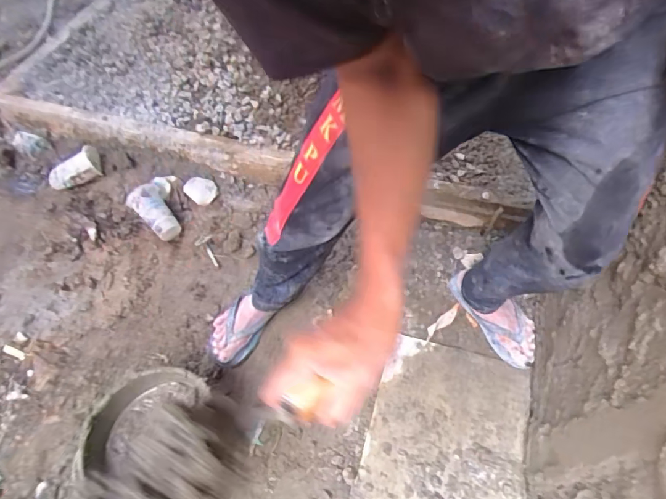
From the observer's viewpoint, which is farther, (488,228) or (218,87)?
(218,87)

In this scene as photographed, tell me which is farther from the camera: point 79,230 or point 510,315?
point 79,230

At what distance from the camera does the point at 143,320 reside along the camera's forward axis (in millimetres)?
1103

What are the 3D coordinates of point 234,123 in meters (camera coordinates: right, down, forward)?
(-0.297, -0.381, 1.304)

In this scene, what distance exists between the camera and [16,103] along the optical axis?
1411 millimetres

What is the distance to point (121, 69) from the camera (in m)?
1.495

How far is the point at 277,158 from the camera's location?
125.3 cm

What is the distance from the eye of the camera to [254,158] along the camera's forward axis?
1.271 metres

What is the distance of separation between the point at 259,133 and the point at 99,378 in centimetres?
78.0

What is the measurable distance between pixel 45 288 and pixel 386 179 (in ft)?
3.658

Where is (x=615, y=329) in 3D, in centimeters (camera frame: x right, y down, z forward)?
(45.2, 12.9, 69.1)

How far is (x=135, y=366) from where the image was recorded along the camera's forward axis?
1.042 metres

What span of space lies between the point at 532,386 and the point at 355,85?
862mm

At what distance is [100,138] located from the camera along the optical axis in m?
1.356

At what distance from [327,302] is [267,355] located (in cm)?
20.3

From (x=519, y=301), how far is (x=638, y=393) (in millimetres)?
560

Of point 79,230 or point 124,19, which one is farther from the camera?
point 124,19

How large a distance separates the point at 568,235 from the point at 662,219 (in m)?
0.143

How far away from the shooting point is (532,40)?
31.6 cm

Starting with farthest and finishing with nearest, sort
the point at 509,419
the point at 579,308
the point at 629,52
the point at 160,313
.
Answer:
1. the point at 160,313
2. the point at 509,419
3. the point at 579,308
4. the point at 629,52

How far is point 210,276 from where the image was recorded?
117.5 cm

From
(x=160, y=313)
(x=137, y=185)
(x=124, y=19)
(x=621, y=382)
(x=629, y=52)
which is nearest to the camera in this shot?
(x=629, y=52)

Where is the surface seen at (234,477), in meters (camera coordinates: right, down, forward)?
(-0.076, 0.174, 0.330)
